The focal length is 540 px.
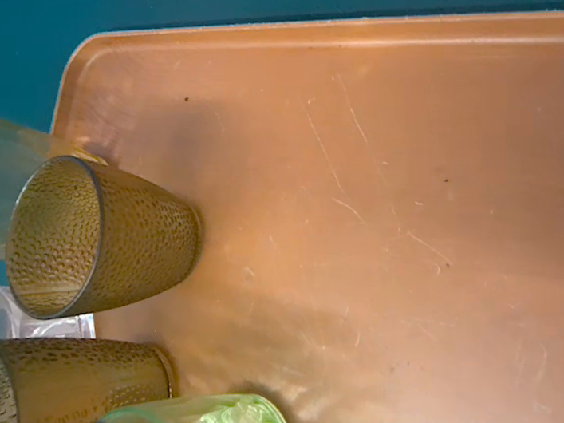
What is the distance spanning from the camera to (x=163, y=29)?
0.354m

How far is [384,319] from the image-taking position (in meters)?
0.259

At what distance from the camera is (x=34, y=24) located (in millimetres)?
463

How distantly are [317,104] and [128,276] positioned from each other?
0.415 ft

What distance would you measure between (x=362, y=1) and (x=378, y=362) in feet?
0.577

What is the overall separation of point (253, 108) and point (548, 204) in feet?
0.558

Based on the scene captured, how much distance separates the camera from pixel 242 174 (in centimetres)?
31.5

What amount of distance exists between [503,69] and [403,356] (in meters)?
0.132

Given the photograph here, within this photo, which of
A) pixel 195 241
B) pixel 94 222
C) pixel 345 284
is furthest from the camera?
pixel 195 241

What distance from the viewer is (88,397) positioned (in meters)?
0.274

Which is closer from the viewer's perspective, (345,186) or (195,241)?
(345,186)

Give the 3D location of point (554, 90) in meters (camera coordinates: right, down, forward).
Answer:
(0.120, -0.050, 0.223)

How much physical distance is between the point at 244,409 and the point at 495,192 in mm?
149

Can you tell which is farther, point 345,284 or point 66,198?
point 66,198

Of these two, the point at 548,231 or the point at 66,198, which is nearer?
the point at 548,231

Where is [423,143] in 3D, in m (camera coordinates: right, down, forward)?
(0.070, -0.032, 0.254)

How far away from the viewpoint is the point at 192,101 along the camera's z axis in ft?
1.129

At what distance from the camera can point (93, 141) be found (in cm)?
39.4

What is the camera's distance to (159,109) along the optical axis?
36.0 centimetres

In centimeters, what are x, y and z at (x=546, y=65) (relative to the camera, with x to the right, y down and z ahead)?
(11.9, -6.1, 22.5)

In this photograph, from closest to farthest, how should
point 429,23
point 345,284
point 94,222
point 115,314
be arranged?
point 429,23 < point 345,284 < point 94,222 < point 115,314

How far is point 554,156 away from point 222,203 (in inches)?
7.19

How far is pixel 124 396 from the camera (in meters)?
0.294
